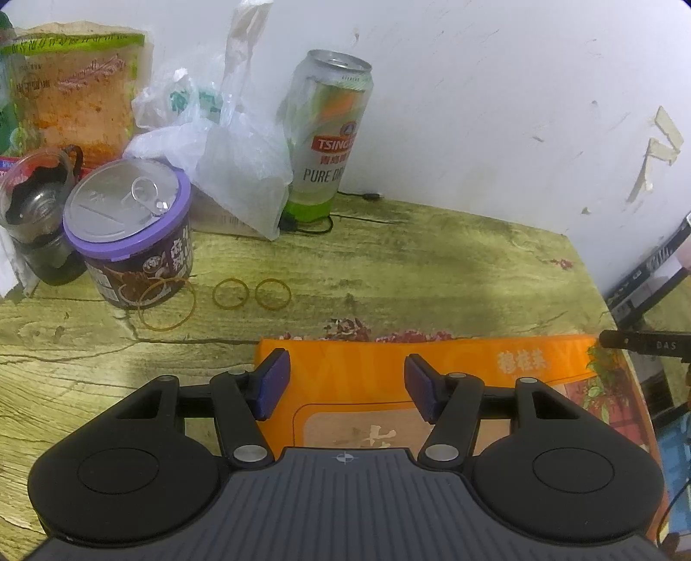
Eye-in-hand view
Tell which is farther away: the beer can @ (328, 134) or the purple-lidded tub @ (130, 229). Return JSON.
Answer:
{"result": "beer can"}
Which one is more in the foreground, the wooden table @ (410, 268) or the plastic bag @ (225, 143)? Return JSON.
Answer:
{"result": "plastic bag"}
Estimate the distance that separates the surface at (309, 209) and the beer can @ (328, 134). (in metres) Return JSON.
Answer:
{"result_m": 0.083}
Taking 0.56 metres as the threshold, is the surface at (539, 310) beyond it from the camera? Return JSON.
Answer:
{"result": false}
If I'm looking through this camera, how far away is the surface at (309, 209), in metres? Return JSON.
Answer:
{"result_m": 0.302}
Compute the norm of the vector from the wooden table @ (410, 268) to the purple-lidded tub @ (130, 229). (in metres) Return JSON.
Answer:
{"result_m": 0.258}
